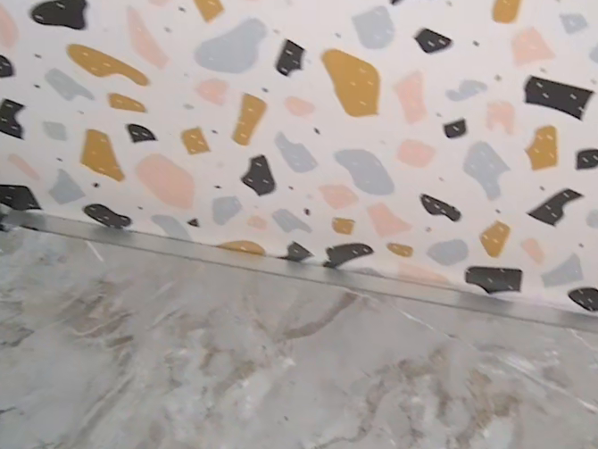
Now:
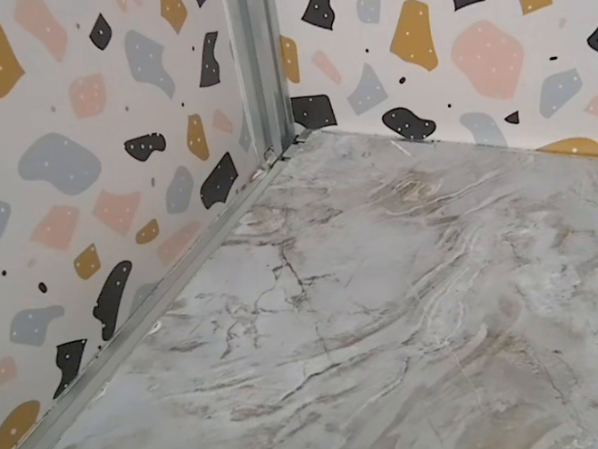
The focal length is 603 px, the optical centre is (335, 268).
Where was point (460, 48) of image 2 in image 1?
[142, 170]
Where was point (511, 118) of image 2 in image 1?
[192, 222]
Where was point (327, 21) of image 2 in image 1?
[16, 132]
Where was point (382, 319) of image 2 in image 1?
out of view
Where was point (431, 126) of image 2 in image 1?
[127, 220]
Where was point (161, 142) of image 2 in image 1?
out of view
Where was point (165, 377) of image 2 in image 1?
out of view
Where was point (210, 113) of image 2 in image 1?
out of view
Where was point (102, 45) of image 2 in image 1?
out of view
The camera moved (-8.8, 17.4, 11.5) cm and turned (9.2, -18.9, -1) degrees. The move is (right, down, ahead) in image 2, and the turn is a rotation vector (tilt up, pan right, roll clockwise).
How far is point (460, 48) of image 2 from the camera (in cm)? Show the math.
Match in image 1: (142, 170)
Lens distortion: small, but non-square pixels can throw off triangulation
Depth by eye ≈ 49.0 cm
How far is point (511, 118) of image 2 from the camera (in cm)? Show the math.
Match in image 1: (192, 222)
Lens distortion: small, but non-square pixels can throw off triangulation
Depth by eye ≈ 50.8 cm
